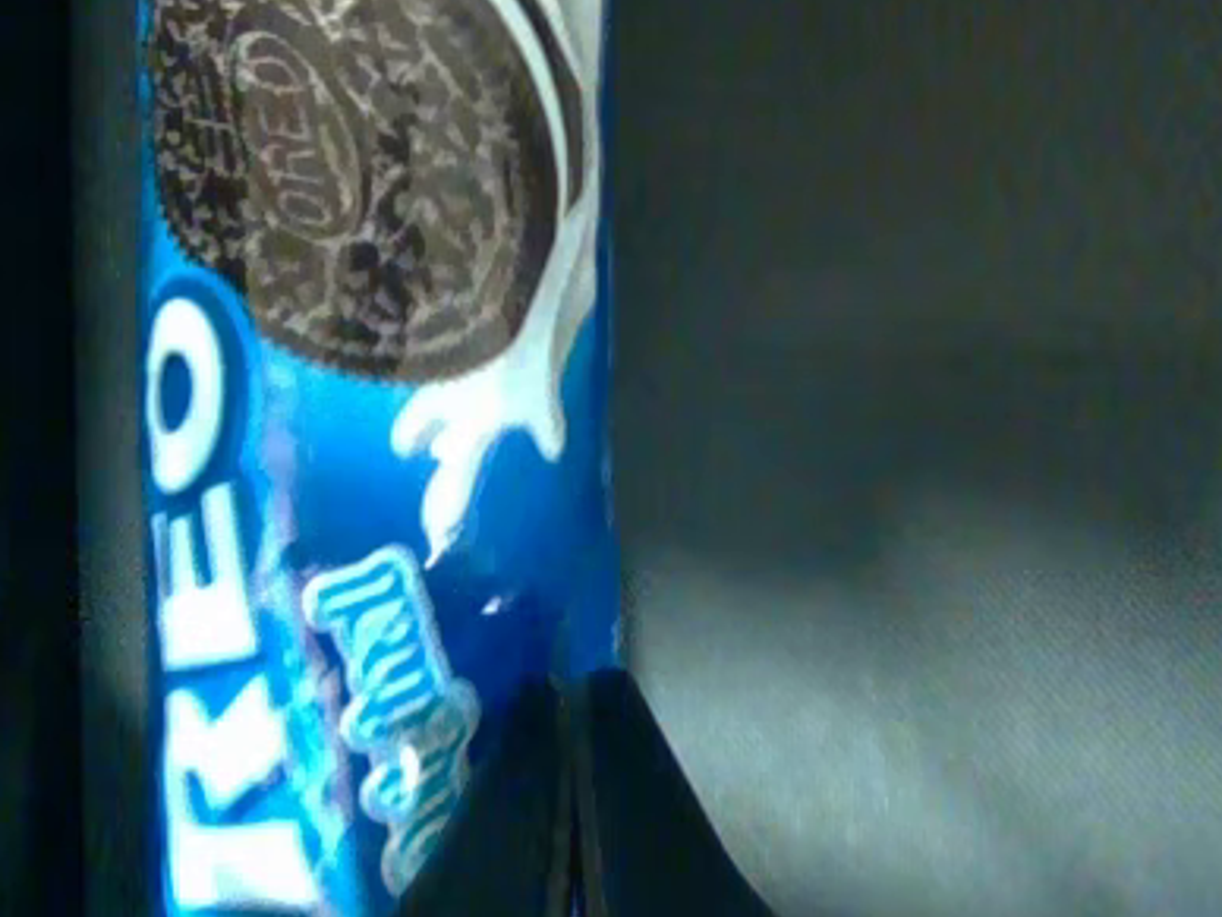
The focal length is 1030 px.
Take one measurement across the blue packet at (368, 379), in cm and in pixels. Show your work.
True span ~ 4.1 cm
Edge pixels: (147, 381), (607, 377)
Span in pixels = sqrt((607 - 147)**2 + (381 - 377)**2) = 460 px
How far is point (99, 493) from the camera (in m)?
0.133
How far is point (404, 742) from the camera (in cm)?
8.7
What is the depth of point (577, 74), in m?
0.087
